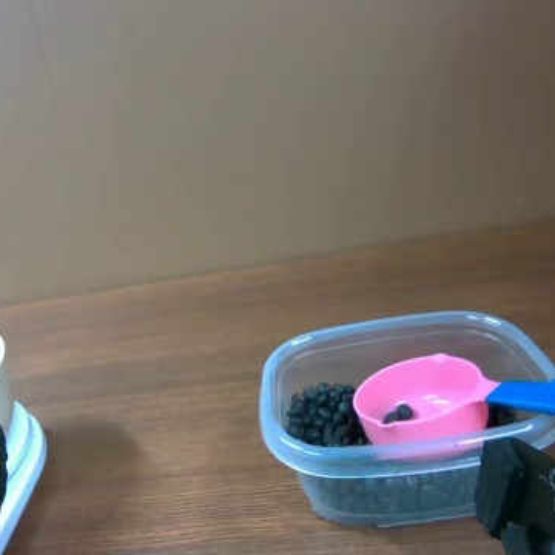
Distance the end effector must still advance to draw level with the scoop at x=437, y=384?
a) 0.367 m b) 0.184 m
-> b) 0.184 m
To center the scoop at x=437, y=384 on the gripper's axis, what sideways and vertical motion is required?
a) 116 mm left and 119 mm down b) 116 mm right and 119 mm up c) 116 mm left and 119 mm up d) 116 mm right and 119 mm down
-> d) 116 mm right and 119 mm down
